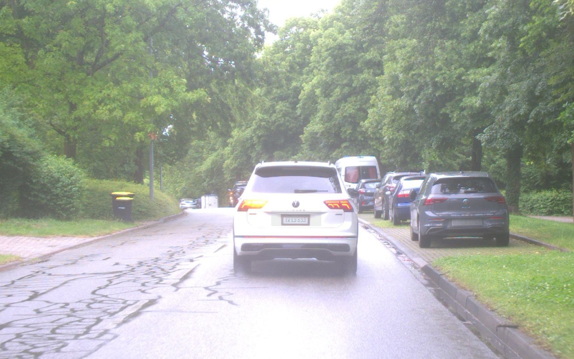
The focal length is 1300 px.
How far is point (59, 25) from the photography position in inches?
1933

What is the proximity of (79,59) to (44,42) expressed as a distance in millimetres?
4842

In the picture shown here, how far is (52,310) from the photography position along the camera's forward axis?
14726mm

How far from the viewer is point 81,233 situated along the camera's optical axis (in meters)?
32.6

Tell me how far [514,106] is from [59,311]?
94.7 ft

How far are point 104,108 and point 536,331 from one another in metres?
34.4

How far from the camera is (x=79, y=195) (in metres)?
38.4

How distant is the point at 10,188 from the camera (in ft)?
121

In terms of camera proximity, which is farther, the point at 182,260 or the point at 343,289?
the point at 182,260

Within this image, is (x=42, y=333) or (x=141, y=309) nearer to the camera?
(x=42, y=333)

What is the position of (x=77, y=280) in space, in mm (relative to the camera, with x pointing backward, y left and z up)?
(-19109, 3078, -1468)

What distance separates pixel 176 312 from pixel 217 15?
3204 cm

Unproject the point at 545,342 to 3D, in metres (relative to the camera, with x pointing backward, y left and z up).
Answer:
(-10.53, -2.10, -1.31)

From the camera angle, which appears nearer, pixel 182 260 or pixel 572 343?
pixel 572 343

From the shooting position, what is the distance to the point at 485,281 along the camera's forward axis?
15.4 m

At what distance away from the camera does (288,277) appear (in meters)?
18.1

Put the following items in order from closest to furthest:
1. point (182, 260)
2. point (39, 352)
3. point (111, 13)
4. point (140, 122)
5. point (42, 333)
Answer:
point (39, 352), point (42, 333), point (182, 260), point (140, 122), point (111, 13)

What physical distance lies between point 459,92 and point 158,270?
124ft

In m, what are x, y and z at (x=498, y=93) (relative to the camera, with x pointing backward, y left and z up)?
(-41.64, -6.81, 2.73)

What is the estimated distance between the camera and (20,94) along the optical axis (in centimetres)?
3988

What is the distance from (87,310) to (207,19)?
31.4 meters

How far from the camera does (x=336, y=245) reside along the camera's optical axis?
1769 cm

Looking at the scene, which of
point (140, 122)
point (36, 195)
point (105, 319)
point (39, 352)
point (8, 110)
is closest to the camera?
point (39, 352)
